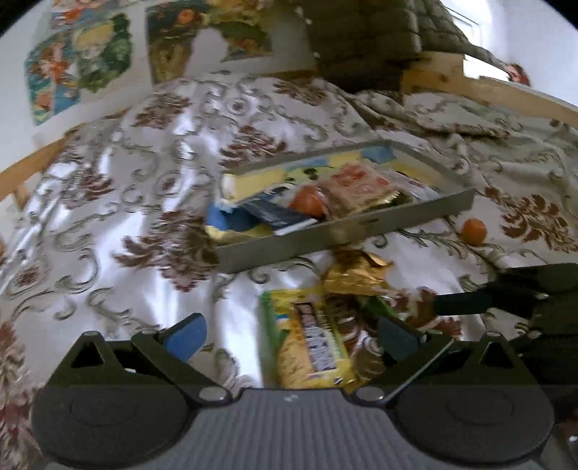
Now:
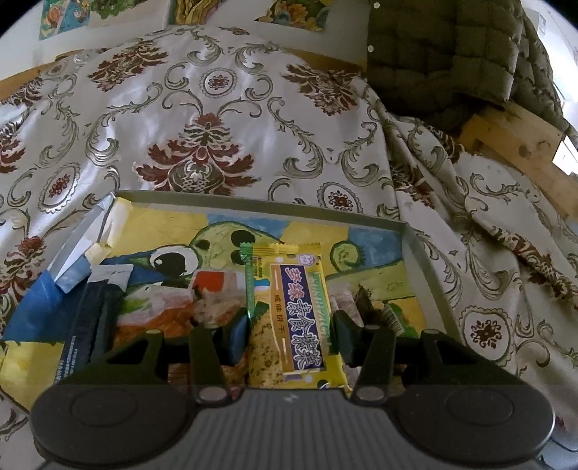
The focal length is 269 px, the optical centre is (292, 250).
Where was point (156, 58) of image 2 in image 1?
[184, 102]
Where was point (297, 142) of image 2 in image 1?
[305, 126]
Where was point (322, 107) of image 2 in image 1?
[309, 103]
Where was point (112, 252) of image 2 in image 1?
[236, 199]
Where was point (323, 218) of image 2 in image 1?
[345, 150]
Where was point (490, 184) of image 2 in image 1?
[429, 106]
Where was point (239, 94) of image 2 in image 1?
[254, 110]
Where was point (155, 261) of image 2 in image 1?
[271, 192]
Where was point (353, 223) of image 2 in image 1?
[361, 148]
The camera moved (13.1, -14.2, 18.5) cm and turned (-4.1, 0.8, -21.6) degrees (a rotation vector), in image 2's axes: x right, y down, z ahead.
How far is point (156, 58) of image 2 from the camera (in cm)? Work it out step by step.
Same point in image 1: (184, 102)
Lens distortion: too large to triangulate
Depth by eye ≈ 34.7 cm
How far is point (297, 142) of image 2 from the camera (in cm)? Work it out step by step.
Same point in image 1: (305, 126)
Lens distortion: too large to triangulate
Depth by eye ≈ 39.2 cm
